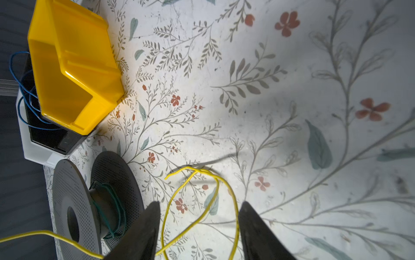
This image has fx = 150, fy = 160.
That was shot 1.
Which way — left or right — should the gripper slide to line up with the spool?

left

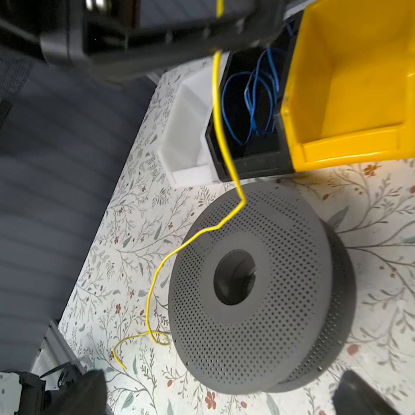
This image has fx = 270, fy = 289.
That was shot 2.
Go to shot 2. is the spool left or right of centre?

right

